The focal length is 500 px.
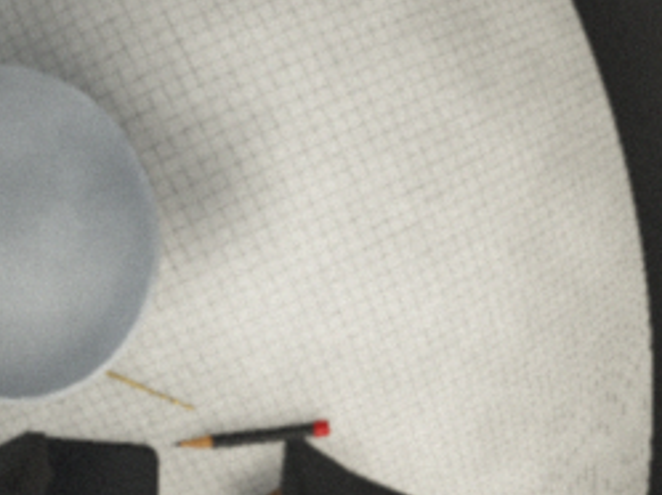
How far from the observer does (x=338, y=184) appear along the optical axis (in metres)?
0.266

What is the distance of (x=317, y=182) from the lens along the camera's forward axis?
0.861ft

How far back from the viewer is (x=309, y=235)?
0.266 metres

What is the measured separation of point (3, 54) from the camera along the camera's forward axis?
207 mm

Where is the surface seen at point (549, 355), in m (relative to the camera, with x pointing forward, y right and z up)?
(0.325, 0.154, -0.072)

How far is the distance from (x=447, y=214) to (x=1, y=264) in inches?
9.76

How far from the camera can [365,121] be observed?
26.3 cm

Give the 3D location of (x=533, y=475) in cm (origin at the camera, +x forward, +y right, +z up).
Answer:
(34.7, 16.6, -17.0)

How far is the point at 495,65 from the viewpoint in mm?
278

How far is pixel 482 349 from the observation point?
0.309m

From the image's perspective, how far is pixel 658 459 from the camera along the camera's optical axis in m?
0.436
